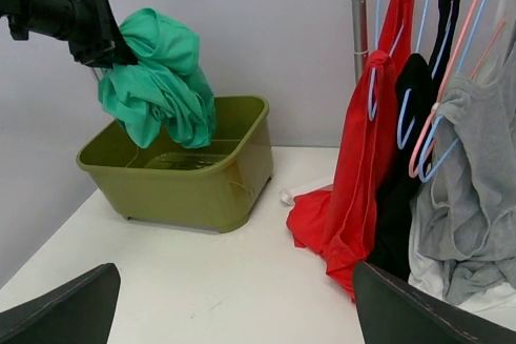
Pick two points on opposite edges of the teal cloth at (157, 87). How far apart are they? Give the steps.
Physical span ≈ 19.8 cm
Edge pixels: (157, 12), (157, 135)
Span in pixels = 135 - 12 = 123 px
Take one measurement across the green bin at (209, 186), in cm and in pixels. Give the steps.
Physical span ≈ 37.2 cm
Edge pixels: (90, 174), (272, 161)
Span in pixels = √((272 - 90)² + (174 - 161)²) = 182 px
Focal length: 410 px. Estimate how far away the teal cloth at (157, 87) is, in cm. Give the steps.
Distance = focal length × physical span / span in pixels = 410 × 19.8 / 123 = 66.0 cm
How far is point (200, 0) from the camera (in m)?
0.870
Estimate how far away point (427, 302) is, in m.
0.104
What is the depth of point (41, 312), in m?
0.096
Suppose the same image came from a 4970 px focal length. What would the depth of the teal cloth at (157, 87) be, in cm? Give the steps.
Distance = focal length × physical span / span in pixels = 4970 × 19.8 / 123 = 800.0 cm
